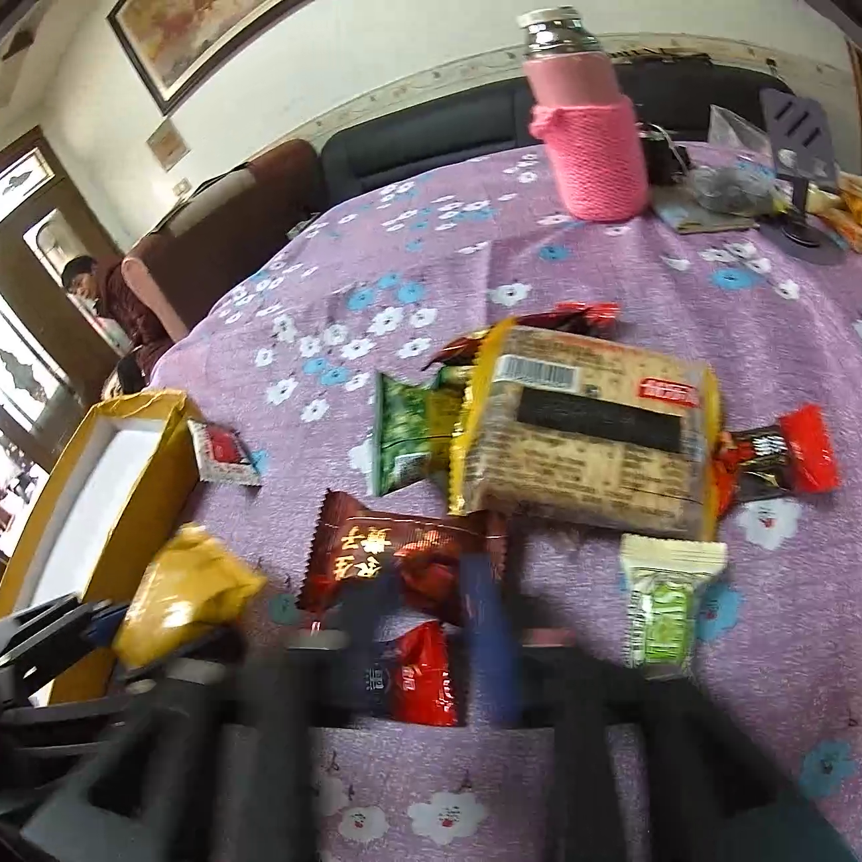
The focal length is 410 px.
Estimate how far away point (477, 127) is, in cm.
99.7
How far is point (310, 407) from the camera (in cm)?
25.1
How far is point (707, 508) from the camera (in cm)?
11.4
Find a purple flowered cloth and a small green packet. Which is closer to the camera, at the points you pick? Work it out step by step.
Purple flowered cloth: pixel (455, 270), depth: about 27.4 cm
Small green packet: pixel (414, 417), depth: about 15.4 cm
Depths: 15.4 < 27.4
Closer to the camera: small green packet
